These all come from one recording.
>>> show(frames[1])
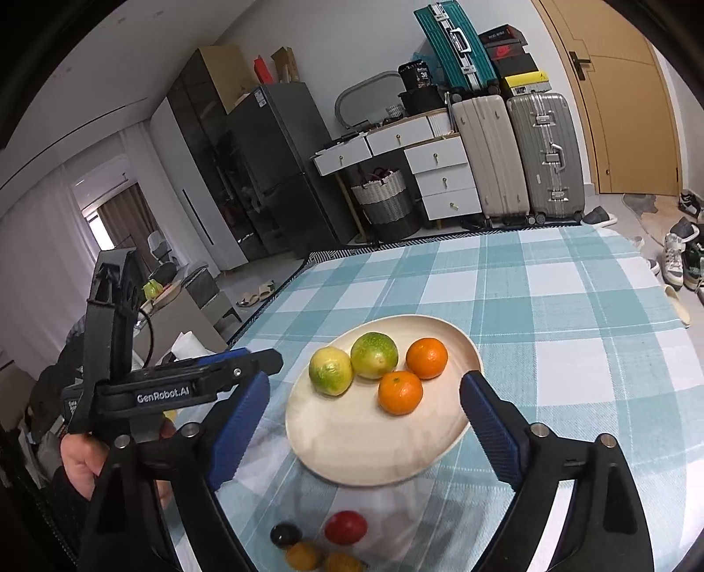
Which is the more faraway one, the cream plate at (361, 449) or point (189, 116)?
Point (189, 116).

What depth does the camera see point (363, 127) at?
159.3 cm.

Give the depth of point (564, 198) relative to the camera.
106.1 cm.

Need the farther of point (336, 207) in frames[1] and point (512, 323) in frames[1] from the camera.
Point (336, 207) in frames[1].

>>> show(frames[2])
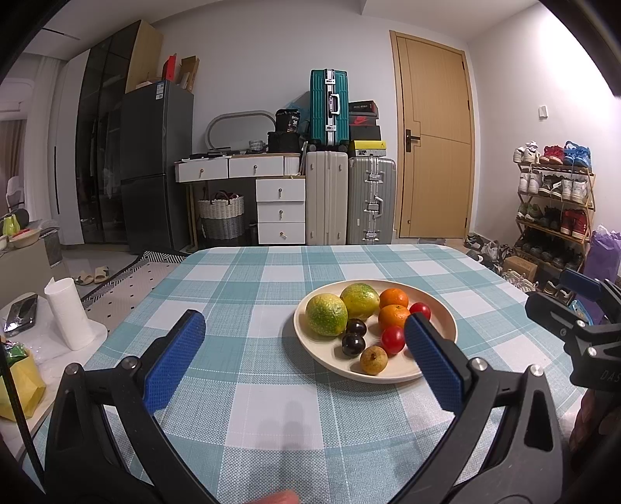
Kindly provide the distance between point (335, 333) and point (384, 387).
8.3 cm.

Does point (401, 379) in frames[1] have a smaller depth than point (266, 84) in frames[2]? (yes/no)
Yes.

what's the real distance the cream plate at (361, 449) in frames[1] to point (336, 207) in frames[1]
191.6 cm.

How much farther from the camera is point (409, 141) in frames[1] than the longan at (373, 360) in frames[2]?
110.8 cm.

